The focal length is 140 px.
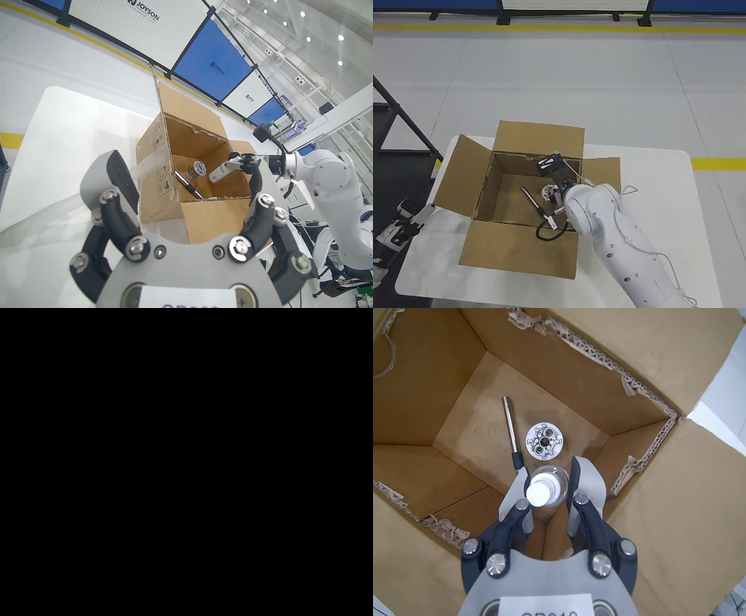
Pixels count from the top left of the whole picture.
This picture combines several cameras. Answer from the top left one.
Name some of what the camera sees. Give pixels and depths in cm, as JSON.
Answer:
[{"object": "bottle", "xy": [218, 175], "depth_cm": 48.4}]

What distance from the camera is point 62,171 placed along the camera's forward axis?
290 mm

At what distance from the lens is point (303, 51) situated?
4700mm

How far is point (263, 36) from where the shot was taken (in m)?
4.75

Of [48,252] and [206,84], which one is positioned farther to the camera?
[206,84]

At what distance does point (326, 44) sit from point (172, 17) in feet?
17.68

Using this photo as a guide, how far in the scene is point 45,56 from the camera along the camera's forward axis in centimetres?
105.1

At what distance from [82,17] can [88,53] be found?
50.7cm

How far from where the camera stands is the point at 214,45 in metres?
2.17

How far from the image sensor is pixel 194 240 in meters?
0.22

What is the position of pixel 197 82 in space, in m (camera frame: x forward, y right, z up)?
(2.660, 0.156, 1.384)

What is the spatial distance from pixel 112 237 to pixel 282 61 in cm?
673.5

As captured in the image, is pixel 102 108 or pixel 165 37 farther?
pixel 165 37

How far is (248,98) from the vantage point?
3328 millimetres

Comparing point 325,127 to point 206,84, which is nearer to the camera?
point 206,84

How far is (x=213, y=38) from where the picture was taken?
2.08m

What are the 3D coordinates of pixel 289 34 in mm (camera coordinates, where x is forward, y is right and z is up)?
(4617, 3605, 4342)

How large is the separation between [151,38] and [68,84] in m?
1.38
